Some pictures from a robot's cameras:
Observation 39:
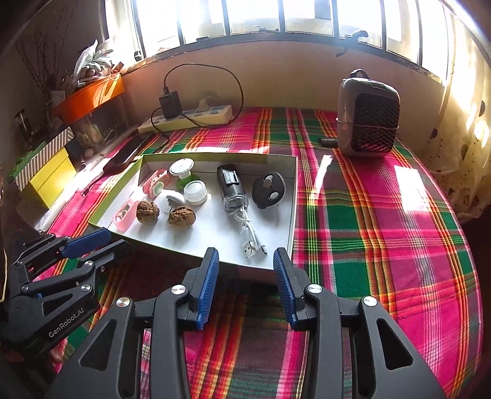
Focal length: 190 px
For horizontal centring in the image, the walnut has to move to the right.
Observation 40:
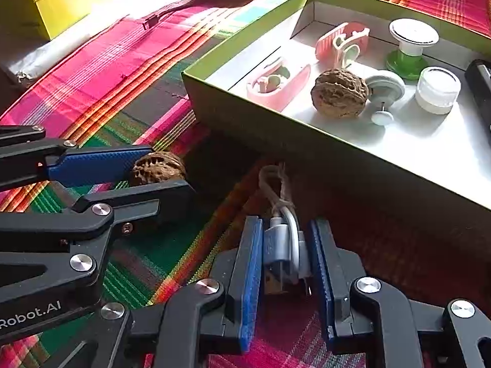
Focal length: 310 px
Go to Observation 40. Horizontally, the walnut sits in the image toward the right.
